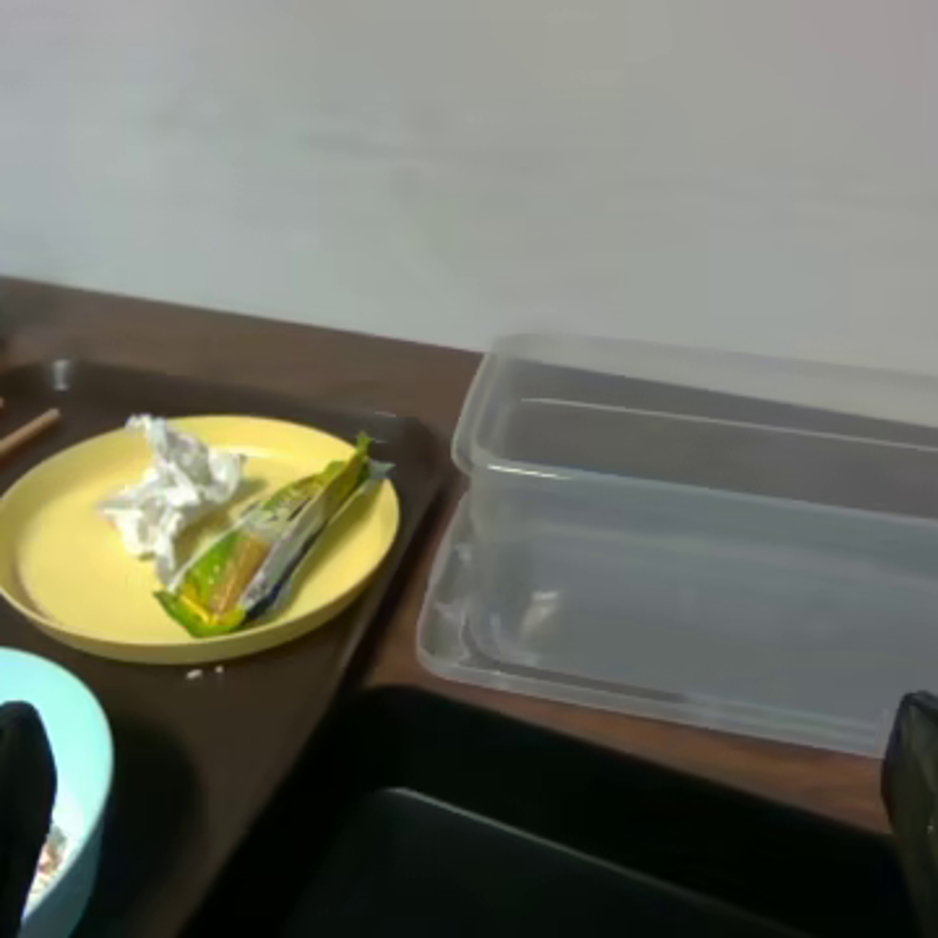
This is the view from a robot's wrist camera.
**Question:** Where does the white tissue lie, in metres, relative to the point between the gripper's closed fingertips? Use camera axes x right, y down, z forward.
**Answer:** [-0.122, -0.026, 0.299]

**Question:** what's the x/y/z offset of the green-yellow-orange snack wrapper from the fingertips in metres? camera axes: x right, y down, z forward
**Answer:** [-0.089, 0.014, 0.257]

